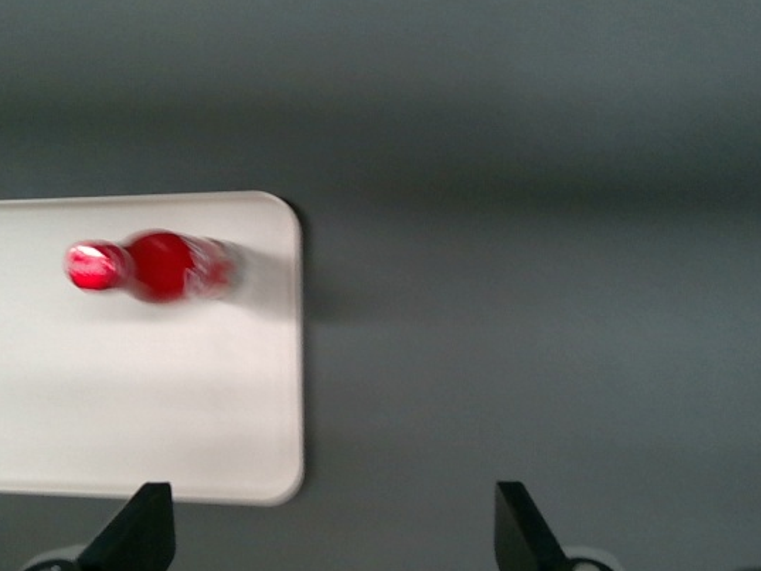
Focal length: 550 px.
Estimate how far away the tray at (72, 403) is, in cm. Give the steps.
True span ≈ 26.8 cm
Edges: (103, 199), (103, 496)
Apparent span = 496 - 199 = 297 px
Depth = focal length * true span / apparent span = 550 * 26.8 / 297 = 49.6 cm
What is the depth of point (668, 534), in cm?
44.9
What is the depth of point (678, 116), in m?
0.43
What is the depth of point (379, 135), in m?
0.45
